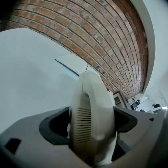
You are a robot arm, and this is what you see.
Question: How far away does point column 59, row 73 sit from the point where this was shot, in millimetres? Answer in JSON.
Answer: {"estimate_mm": 159}

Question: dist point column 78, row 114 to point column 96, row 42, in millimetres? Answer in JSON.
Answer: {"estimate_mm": 446}

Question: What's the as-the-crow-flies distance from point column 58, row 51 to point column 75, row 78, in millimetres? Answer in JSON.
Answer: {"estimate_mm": 187}

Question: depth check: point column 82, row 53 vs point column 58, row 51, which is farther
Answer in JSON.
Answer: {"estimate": "point column 82, row 53"}

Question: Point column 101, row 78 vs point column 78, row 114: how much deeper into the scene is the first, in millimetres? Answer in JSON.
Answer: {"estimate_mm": 503}

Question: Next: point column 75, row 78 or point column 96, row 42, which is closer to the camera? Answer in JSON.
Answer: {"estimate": "point column 75, row 78"}

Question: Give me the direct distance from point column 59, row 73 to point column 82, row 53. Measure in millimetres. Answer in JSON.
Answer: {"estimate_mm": 305}

